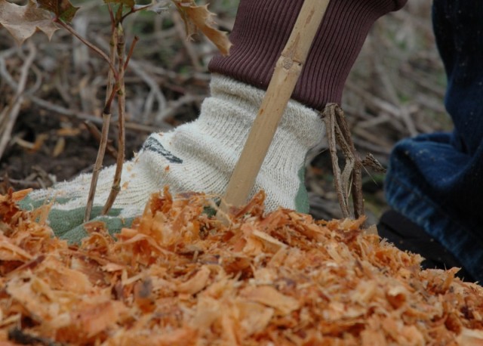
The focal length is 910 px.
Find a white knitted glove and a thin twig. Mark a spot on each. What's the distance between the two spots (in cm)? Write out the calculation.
White knitted glove: at (196, 161), depth ≈ 58.3 cm
Thin twig: at (105, 122), depth ≈ 52.2 cm
Difference across the image ≈ 5.4 cm
Depth difference = 58.3 - 52.2 = 6.1 cm
Total distance = √(difference across the image² + depth difference²) = √(5.4² + 6.1²) = 8.1 cm
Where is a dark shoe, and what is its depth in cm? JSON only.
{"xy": [418, 242], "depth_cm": 73.2}
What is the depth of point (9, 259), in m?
0.458
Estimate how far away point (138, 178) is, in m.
0.593
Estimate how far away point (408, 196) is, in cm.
77.3
